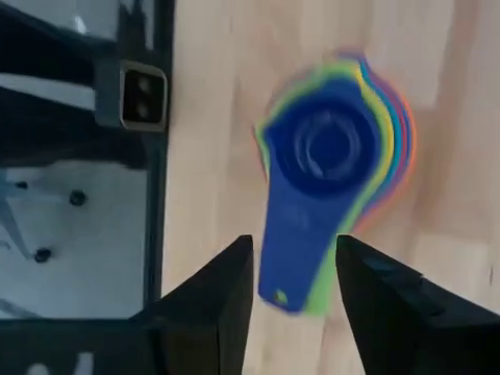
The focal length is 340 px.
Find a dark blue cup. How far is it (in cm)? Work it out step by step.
Position in the image: (314, 166)
Endpoints: (317, 314), (324, 83)
Span in the image = √((324 − 317)² + (314 − 83)²) = 231 px
Actual span ≈ 12.4 cm
Depth = focal length × actual span ÷ span in the image = 340 × 12.4 ÷ 231 = 18.3 cm
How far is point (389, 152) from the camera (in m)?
0.156
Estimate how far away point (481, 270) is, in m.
0.211
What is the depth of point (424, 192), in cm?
21.7
